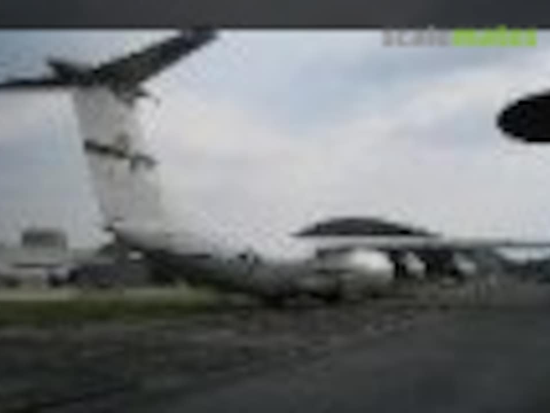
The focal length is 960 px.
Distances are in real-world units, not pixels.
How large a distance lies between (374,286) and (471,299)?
41.5ft

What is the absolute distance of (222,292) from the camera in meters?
47.5

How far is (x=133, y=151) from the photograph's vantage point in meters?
42.0

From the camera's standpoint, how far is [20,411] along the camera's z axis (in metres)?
12.6

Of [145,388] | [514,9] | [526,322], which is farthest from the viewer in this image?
[526,322]

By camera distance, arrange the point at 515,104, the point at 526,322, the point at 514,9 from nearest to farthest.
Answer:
the point at 515,104, the point at 514,9, the point at 526,322

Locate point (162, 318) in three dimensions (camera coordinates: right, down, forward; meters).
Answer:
(-4.37, 4.35, 37.19)

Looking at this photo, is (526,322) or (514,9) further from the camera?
(526,322)

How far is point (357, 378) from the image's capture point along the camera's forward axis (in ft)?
55.4

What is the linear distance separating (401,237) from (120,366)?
169 ft

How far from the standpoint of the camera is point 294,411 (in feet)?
40.1

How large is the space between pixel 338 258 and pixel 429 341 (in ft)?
64.6

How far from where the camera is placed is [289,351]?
22878 millimetres

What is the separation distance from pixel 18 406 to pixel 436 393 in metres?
6.11

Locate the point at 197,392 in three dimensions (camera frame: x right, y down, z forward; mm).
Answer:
(-1170, 2801, 14430)

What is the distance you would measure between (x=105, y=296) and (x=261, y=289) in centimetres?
2613

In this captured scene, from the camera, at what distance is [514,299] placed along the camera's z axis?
58.3 meters

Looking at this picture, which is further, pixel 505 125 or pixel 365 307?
pixel 365 307

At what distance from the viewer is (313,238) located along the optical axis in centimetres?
5339

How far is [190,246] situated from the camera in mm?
41196

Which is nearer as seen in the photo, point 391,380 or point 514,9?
point 514,9

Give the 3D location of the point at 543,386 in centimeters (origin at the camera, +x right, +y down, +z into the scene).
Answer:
(429, 286, 1530)

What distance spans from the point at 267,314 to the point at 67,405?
91.6 ft
